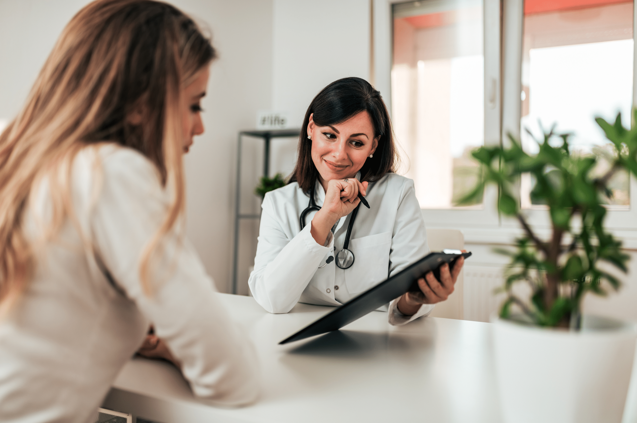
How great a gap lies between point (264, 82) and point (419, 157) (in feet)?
4.19

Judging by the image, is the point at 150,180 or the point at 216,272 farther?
the point at 216,272

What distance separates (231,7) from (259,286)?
2.47m

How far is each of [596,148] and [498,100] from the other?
2533 mm

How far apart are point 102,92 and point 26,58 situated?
174 cm

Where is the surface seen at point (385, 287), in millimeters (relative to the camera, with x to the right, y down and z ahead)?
(110, 124, 751)

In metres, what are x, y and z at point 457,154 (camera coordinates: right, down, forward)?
(0.91, -0.37, 2.98)

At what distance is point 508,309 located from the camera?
466 millimetres

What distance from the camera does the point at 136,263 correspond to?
0.48m

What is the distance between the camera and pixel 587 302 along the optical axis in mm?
451

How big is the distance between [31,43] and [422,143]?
2.23 metres

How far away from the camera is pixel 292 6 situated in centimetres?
343

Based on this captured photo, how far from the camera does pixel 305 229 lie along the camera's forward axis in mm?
1204

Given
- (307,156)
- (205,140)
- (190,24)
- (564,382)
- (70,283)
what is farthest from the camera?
(205,140)

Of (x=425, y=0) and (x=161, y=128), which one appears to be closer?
(x=161, y=128)

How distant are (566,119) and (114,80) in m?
2.77

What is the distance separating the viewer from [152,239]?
0.48 meters

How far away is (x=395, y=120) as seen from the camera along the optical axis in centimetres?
315

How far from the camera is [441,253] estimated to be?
2.49 ft

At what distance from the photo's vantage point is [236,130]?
315 cm

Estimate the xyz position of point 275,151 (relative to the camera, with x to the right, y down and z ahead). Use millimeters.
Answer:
(-323, -445, 3404)

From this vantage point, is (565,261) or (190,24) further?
(190,24)

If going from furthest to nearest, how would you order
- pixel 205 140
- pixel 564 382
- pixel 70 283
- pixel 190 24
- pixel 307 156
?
1. pixel 205 140
2. pixel 307 156
3. pixel 190 24
4. pixel 70 283
5. pixel 564 382
